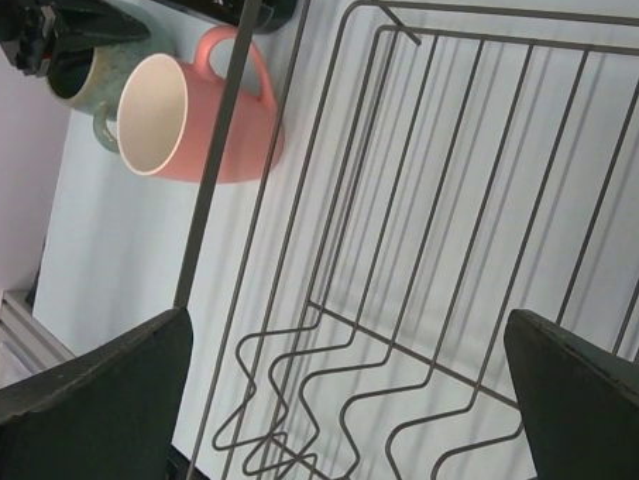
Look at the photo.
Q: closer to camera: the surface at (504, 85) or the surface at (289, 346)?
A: the surface at (504, 85)
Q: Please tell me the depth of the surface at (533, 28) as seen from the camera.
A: about 31.4cm
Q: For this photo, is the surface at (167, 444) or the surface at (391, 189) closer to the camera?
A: the surface at (167, 444)
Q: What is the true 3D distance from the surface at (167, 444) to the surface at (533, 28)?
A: about 29.6cm
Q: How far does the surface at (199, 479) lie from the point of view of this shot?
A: about 48.4cm
